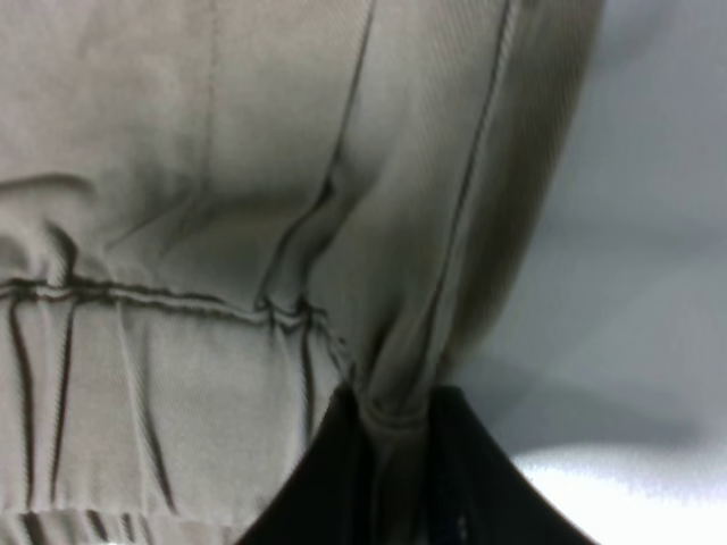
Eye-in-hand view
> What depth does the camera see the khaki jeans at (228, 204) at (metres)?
0.144 m
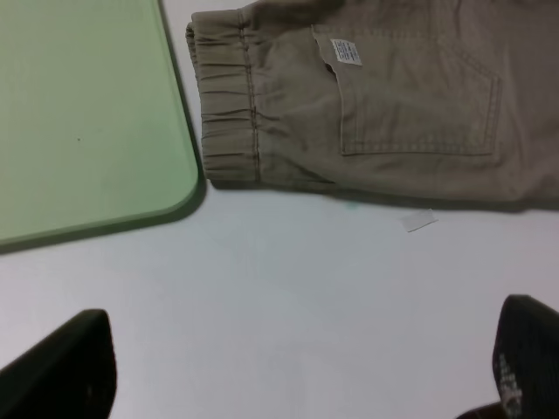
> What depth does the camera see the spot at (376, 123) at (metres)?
0.394 m
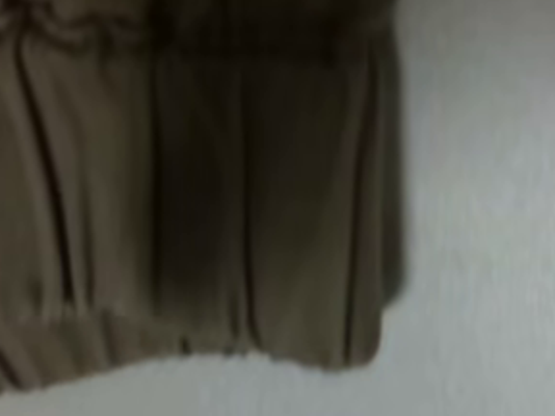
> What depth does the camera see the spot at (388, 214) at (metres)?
0.184 m
